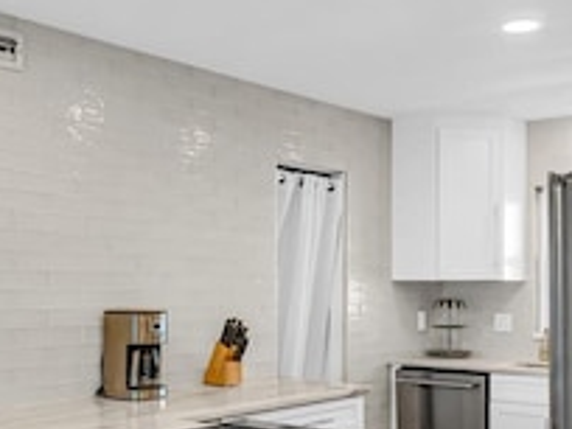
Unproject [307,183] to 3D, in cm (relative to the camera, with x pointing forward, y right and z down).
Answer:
(468, 11, -15)

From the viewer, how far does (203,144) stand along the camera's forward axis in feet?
13.2

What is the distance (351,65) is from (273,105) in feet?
1.87

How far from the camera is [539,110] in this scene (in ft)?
16.2

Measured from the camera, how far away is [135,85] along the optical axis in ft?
12.2

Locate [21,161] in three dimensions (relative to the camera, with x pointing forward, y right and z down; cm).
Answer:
(328, -97, -18)

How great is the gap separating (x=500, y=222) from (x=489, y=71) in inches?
47.0

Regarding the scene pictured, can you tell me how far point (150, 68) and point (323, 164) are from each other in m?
1.25

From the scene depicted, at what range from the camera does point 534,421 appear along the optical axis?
4483mm

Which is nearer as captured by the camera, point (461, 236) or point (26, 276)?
point (26, 276)

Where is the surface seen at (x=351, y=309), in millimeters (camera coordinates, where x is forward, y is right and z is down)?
(4838, 368, 538)

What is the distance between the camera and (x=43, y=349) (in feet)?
10.8

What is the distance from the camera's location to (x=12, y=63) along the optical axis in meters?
3.28

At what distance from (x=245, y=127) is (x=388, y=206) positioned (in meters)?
1.29

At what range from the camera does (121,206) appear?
3627mm

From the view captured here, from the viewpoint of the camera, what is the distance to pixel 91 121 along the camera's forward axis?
3542 mm

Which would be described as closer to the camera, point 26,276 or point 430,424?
point 26,276

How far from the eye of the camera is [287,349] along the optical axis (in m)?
4.51

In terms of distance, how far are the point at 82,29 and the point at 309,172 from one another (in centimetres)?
163

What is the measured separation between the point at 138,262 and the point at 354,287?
1581mm
